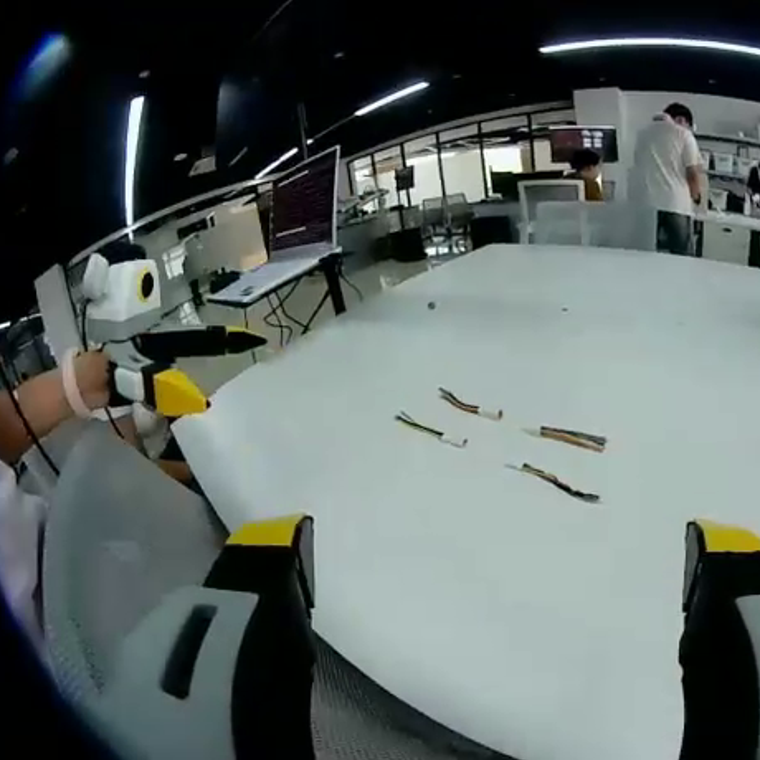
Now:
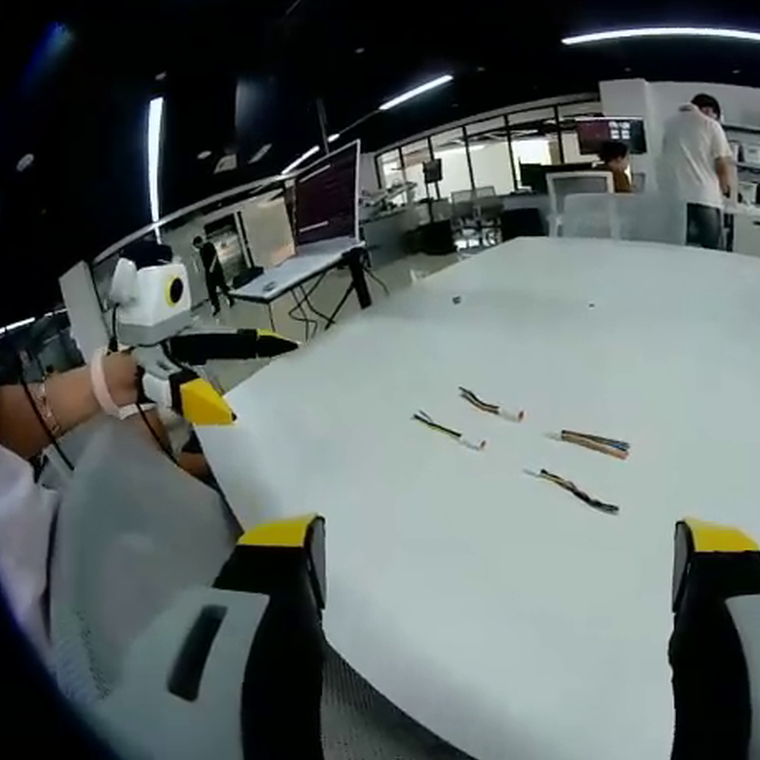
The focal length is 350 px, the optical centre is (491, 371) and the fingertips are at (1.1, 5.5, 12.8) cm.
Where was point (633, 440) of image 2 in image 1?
[610, 434]
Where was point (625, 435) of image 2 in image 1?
[602, 429]
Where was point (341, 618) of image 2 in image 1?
[332, 616]
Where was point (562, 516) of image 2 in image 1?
[545, 509]
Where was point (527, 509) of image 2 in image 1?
[510, 503]
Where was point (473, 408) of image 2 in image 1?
[453, 408]
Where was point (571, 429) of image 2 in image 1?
[550, 425]
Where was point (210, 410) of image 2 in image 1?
[185, 399]
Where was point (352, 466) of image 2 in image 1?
[336, 467]
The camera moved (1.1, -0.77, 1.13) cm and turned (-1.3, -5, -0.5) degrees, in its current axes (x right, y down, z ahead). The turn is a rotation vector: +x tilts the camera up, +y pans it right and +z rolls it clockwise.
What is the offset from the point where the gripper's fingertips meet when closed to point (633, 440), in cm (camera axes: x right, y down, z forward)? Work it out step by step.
In image 1: (610, 434)
Lens distortion: too large to triangulate
Depth ~ 30.9 cm
Right of the camera ~ 13.5 cm
Down from the camera ~ 6.5 cm
Offset = (right, down, depth) - fingertips = (13.5, 6.5, 30.9) - (1.1, 5.5, 12.8) = (12.4, 1.0, 18.1) cm
Between the fingers? no
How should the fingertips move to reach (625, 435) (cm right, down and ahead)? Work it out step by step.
In image 1: (602, 429)
Lens distortion: too large to triangulate
Depth ~ 31.7 cm
Right of the camera ~ 12.9 cm
Down from the camera ~ 6.1 cm
Offset = (right, down, depth) - fingertips = (12.9, 6.1, 31.7) - (1.1, 5.5, 12.8) = (11.8, 0.6, 18.9) cm
Between the fingers? no
